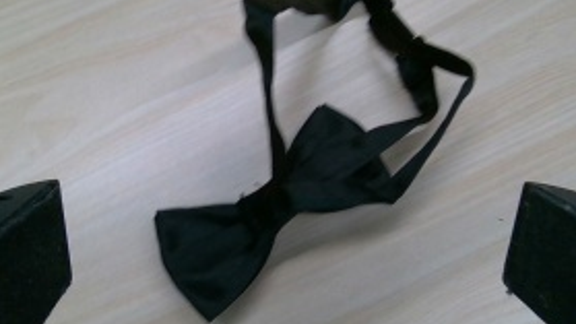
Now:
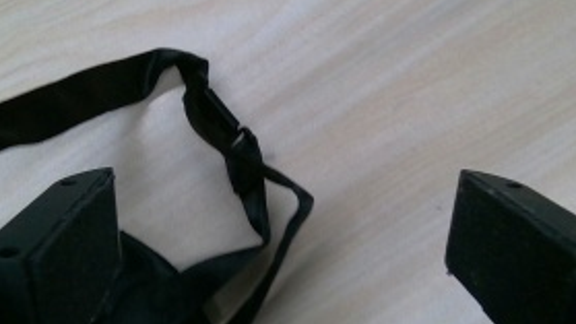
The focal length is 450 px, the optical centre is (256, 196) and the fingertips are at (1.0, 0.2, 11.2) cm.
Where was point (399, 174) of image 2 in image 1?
[530, 84]
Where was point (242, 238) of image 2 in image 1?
[411, 115]
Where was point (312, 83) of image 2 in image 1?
[464, 17]
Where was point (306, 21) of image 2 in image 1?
out of view
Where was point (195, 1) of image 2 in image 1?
out of view
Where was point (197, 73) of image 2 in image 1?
[384, 0]
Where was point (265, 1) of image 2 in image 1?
out of view
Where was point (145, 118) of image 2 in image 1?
[336, 36]
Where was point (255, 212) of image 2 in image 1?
[423, 98]
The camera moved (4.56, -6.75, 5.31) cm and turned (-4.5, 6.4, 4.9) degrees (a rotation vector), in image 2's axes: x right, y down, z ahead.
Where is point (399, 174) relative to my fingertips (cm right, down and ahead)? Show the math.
In image 1: (530, 84)
Lens distortion: small
Corrected for the turn = (530, 84) rotated by (4.5, -6.4, -4.9) degrees = (459, 33)
Disparity in y = 33 - 174 = -141 px
Pixels from centre = 33 - 196 = -163 px
Depth = (focal length · move down - pixels from centre · move ahead) / disparity = (450 · (-6.75) - (-163) · 5.31) / (-141) = (-3037.5 - (-865.53)) / (-141) = -2171.97 / (-141) = 15.4 cm
Right of the camera = (x - centre x) · depth / focal length = (399 - 256) · 15.4 / 450 = 4.9 cm
Down from the camera = (y - centre y) · depth / focal length = (174 - 196) · 15.4 / 450 = -0.8 cm
From the fingertips = (right, down, depth) - fingertips = (4.9, -0.8, 15.4) - (1.0, 0.2, 11.2) = (3.9, -1.0, 4.2) cm
Between the fingers? no
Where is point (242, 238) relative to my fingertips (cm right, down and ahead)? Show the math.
In image 1: (411, 115)
Lens distortion: small
Corrected for the turn = (411, 115) rotated by (4.5, -6.4, -4.9) degrees = (350, 70)
Disparity in y = 70 - 238 = -168 px
Pixels from centre = 70 - 196 = -126 px
Depth = (focal length · move down - pixels from centre · move ahead) / disparity = (450 · (-6.75) - (-126) · 5.31) / (-168) = (-3037.5 - (-669.06)) / (-168) = -2368.44 / (-168) = 14.1 cm
Right of the camera = (x - centre x) · depth / focal length = (242 - 256) · 14.1 / 450 = -0.4 cm
Down from the camera = (y - centre y) · depth / focal length = (238 - 196) · 14.1 / 450 = 1.3 cm
From the fingertips = (right, down, depth) - fingertips = (-0.4, 1.3, 14.1) - (1.0, 0.2, 11.2) = (-1.4, 1.1, 2.9) cm
Between the fingers? no
